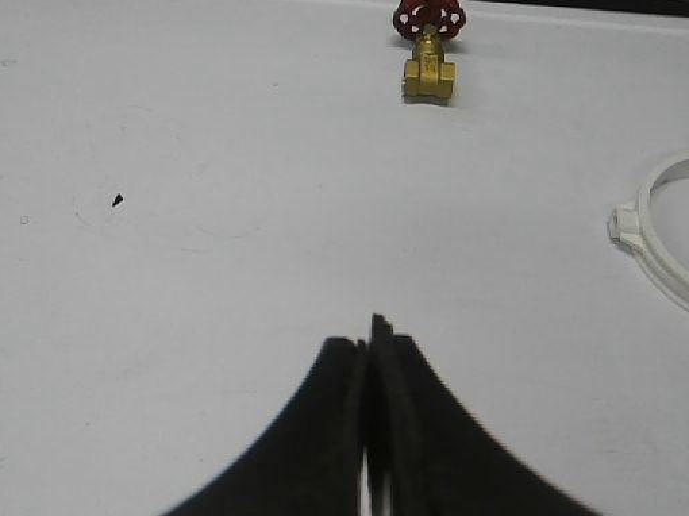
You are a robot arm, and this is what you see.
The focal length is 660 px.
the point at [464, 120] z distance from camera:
453 mm
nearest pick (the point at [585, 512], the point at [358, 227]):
the point at [585, 512]
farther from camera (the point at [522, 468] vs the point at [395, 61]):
the point at [395, 61]
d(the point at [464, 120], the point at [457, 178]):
54 mm
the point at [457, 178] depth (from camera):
424 mm
